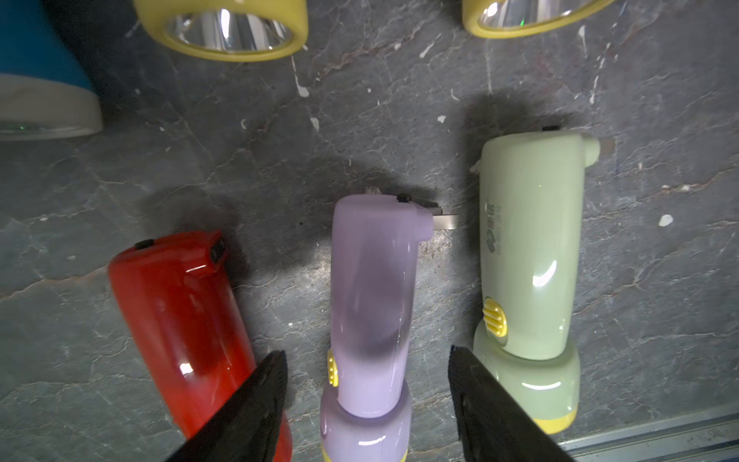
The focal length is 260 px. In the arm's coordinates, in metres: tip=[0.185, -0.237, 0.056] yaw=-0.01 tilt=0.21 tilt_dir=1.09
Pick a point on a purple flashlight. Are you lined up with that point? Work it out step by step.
Purple flashlight: at (372, 299)
Going straight down, the gripper lands at: (367, 350)
Gap right in the image ≈ 0.002 m
Gap up in the image ≈ 0.020 m
Image right, in the arm's axes = (cos(yaw), sin(yaw)) = (cos(-0.01), sin(-0.01)) = (1.000, -0.010)
Image up, in the arm's axes = (-sin(yaw), cos(yaw)) = (0.010, 1.000)
Move = gap right × image right + gap up × image up = 0.002 × (1.000, -0.010) + 0.020 × (0.010, 1.000) = (0.002, 0.020) m
New position = tip + move = (0.185, -0.237) + (0.002, 0.020) = (0.187, -0.217) m
Distance to move = √(0.002² + 0.020²) = 0.02010 m
Lined up (within 0.02 m)? 0.02010 ≥ 0.02, so no
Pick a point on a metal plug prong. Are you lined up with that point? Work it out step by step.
Metal plug prong: at (442, 219)
Going straight down, the gripper lands at: (367, 350)
Gap right in the image ≈ 0.040 m
Gap up in the image ≈ 0.039 m
Image right, in the arm's axes = (cos(yaw), sin(yaw)) = (cos(-0.01), sin(-0.01)) = (1.000, -0.010)
Image up, in the arm's axes = (-sin(yaw), cos(yaw)) = (0.010, 1.000)
Move = gap right × image right + gap up × image up = 0.040 × (1.000, -0.010) + 0.039 × (0.010, 1.000) = (0.040, 0.039) m
New position = tip + move = (0.185, -0.237) + (0.040, 0.039) = (0.225, -0.198) m
Distance to move = √(0.040² + 0.039²) = 0.056 m
Lined up (within 0.02 m)? 0.056 ≥ 0.02, so no
